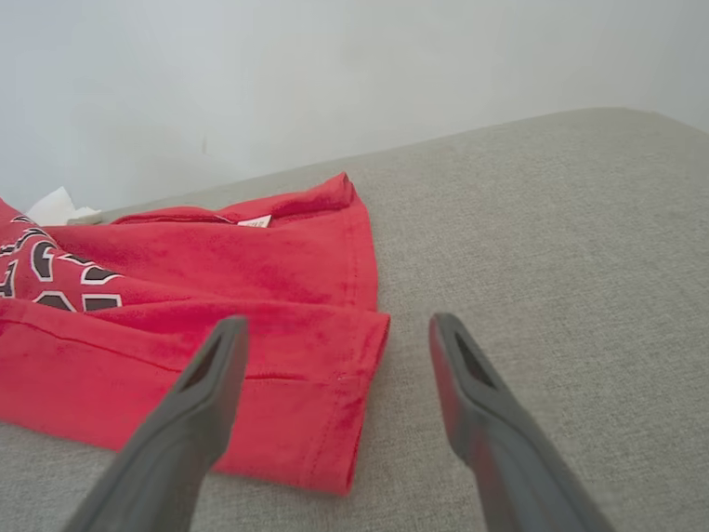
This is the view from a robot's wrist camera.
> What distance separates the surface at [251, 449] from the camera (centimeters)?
17.5 centimeters.
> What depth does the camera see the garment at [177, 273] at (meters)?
0.285 meters.
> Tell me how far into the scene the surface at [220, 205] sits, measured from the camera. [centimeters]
39.6 centimeters.
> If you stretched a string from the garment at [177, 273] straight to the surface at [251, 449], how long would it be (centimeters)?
14.7 centimeters.
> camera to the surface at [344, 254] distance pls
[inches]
10.7 inches.
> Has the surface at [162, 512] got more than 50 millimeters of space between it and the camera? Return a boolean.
True
